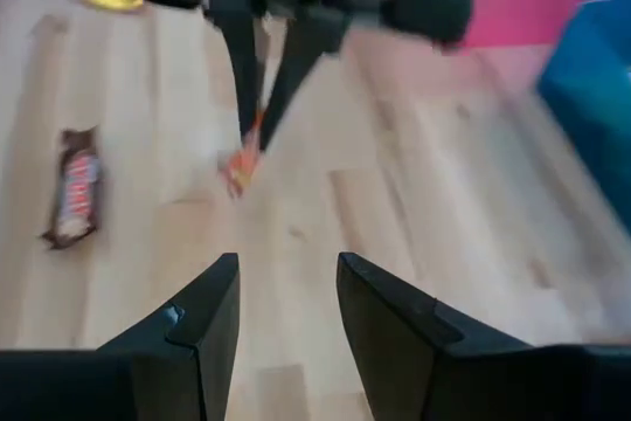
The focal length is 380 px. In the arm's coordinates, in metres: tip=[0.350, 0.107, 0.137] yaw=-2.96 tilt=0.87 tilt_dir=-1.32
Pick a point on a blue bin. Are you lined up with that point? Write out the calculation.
Blue bin: pixel (587, 88)
Where the gripper would land if lowered straight down: (296, 353)
Offset right in the picture ≈ 0.221 m
Offset up in the picture ≈ 0.179 m
Picture right, in the arm's axes = (cos(yaw), sin(yaw)) = (cos(-2.96), sin(-2.96)) = (-0.984, -0.181)
Picture up, in the arm's axes = (-sin(yaw), cos(yaw)) = (0.181, -0.984)
Move = offset right · picture right + offset up · picture up = 0.221 · (-0.984, -0.181) + 0.179 · (0.181, -0.984) = (-0.185, -0.216) m
Goal = tip + move = (0.350, 0.107) + (-0.185, -0.216) = (0.165, -0.109) m
Distance to move = √((-0.185)² + (-0.216)²) = 0.284 m
Lined up (within 0.02 m)? 0.284 ≥ 0.02, so no
